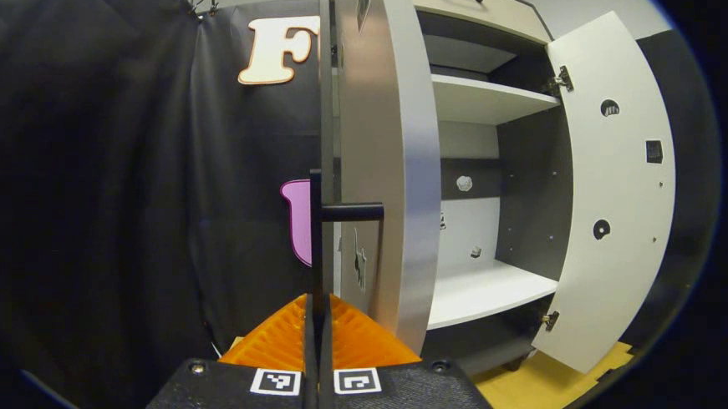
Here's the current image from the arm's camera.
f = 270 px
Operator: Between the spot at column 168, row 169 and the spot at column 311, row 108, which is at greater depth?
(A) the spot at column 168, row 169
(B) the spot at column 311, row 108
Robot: B
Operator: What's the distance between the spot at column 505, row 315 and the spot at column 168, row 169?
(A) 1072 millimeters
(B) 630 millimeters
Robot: A
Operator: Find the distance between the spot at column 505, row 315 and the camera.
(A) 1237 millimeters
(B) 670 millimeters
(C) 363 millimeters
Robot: B
